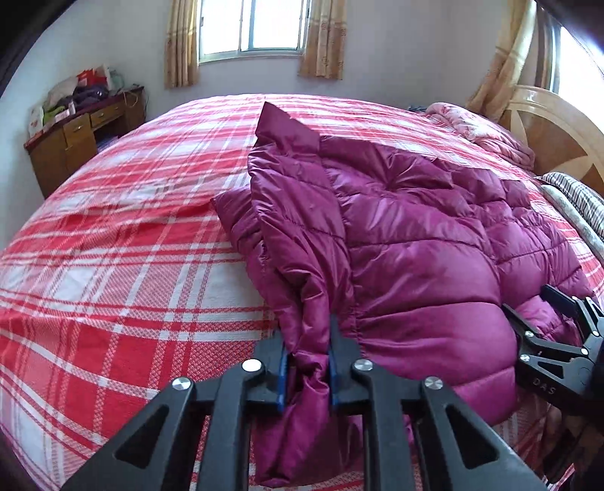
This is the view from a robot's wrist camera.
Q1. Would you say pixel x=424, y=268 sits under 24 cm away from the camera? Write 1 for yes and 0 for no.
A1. 1

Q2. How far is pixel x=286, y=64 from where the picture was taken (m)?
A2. 1.470 m

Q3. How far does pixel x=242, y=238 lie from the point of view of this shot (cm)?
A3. 14.9 cm

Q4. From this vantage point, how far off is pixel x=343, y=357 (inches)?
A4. 3.3 in

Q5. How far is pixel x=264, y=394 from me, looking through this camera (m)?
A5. 0.068 m

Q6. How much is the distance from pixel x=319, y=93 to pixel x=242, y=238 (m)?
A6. 2.120 m

